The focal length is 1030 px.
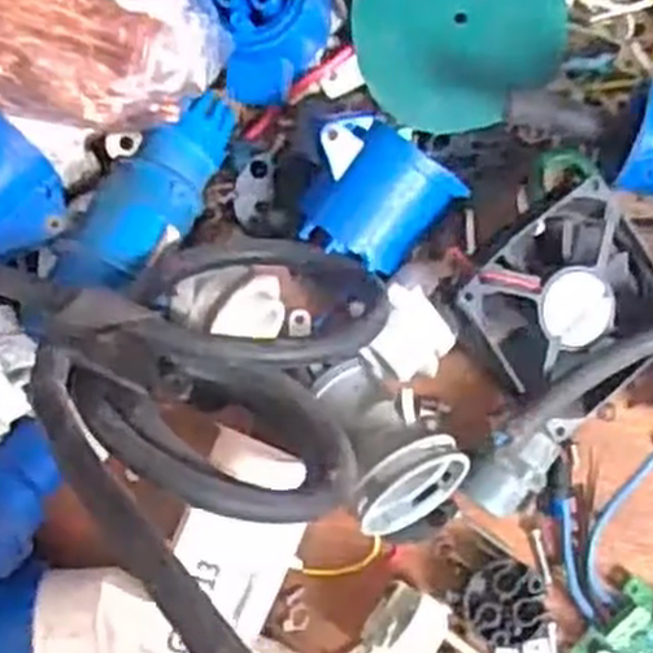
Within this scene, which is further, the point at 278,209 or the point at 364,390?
the point at 278,209

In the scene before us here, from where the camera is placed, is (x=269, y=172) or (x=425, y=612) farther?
(x=269, y=172)

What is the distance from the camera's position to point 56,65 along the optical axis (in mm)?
372

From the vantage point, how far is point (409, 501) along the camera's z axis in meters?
0.439

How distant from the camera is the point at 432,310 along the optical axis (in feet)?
1.413

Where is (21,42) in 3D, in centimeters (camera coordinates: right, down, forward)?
(-10.6, -9.9, 37.1)

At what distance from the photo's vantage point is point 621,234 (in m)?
0.434

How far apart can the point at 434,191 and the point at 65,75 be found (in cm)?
15.4

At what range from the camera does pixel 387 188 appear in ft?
1.407

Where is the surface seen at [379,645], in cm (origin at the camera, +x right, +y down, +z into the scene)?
(2.2, 13.3, 41.8)

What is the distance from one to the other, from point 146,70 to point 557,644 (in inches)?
11.41

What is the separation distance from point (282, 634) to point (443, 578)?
75 mm

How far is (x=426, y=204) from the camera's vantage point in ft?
1.437

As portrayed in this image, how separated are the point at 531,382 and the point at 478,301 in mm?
44

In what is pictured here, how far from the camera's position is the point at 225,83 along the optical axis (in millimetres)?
453

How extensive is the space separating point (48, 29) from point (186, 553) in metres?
0.204

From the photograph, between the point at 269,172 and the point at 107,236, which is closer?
the point at 107,236

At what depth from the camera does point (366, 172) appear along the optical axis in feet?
1.400

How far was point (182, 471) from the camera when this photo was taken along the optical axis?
0.332m

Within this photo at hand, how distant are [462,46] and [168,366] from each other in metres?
0.204

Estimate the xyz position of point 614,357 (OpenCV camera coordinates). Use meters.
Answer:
(0.119, 0.013, 0.421)
